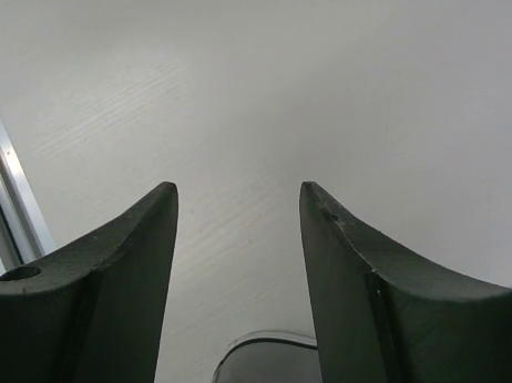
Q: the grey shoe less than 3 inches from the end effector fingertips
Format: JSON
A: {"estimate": false}
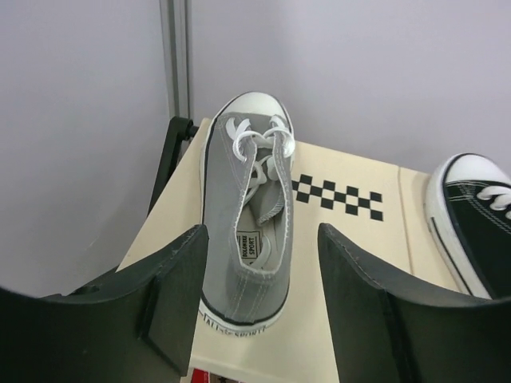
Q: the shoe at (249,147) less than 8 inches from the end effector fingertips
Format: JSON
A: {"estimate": true}
